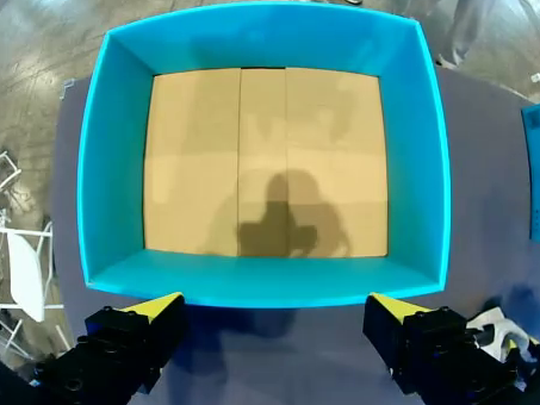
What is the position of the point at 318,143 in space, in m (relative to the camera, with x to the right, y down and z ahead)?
(0.067, -0.081, 0.336)

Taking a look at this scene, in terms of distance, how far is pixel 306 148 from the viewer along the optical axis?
0.337 m

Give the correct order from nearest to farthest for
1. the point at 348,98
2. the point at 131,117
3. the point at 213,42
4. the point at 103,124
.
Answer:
the point at 103,124 → the point at 213,42 → the point at 131,117 → the point at 348,98

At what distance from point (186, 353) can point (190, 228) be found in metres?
0.213

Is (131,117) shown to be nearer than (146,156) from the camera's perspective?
Yes

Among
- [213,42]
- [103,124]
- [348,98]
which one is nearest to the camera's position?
[103,124]

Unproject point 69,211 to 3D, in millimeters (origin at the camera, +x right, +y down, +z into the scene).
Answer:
(-362, 16, 350)

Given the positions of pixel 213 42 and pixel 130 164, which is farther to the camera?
pixel 130 164

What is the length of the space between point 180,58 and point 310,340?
1.499ft

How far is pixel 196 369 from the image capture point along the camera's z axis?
13.59 inches

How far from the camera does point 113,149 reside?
0.854 feet

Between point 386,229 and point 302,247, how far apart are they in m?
0.126

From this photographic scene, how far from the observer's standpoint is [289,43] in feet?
0.898

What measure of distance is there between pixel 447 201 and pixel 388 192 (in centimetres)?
13.5

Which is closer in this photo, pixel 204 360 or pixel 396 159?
pixel 396 159

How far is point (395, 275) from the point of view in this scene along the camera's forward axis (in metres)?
0.243

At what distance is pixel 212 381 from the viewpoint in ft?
1.131

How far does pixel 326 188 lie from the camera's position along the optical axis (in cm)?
33.6

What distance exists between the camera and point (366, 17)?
0.204 meters

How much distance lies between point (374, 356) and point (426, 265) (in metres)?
0.222

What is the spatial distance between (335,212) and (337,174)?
0.052 meters

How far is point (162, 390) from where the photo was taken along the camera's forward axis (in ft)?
1.138

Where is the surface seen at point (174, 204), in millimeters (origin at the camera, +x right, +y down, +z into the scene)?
(-135, 3, 339)
